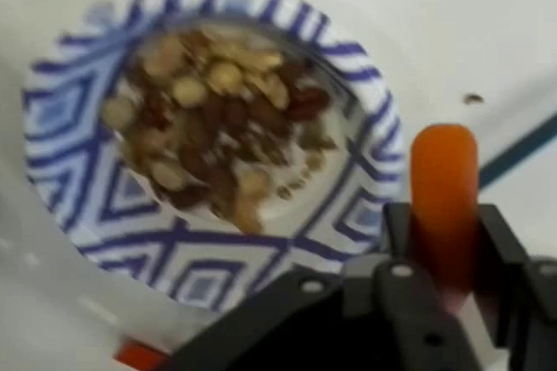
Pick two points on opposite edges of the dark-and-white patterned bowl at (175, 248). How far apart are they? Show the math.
True size ≈ 14.7 cm
Edge pixels: (41, 196), (381, 75)
Size in the image = √((381 − 41)² + (196 − 75)²) = 361 px
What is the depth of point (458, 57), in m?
0.256
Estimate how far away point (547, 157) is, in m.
0.277
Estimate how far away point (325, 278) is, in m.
0.121
